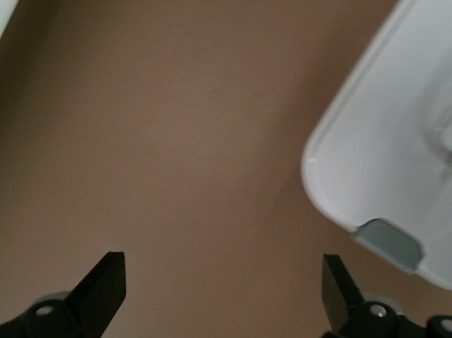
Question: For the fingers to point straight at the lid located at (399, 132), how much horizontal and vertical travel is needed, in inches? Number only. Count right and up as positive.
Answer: [+5.8, +2.1]

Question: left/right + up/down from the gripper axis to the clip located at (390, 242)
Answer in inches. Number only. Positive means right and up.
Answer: [+5.8, -2.0]

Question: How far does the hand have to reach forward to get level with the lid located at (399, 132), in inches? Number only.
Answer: 5.6

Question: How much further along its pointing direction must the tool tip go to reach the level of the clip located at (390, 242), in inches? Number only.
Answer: 5.7

